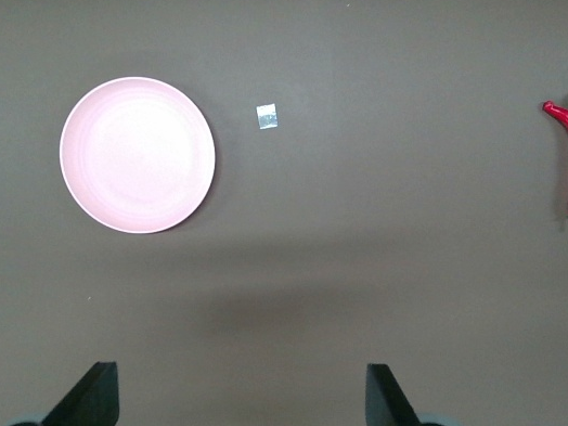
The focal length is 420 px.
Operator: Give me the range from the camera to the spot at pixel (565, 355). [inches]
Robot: 23.8 in.
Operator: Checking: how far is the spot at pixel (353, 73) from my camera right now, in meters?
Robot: 0.550 m.
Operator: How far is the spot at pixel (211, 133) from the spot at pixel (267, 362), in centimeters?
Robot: 32.6 cm.
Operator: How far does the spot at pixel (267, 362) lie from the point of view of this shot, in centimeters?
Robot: 59.1 cm.
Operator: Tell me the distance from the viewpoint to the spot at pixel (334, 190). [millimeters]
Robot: 567 mm.
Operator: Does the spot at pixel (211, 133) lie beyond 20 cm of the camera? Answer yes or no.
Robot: Yes.
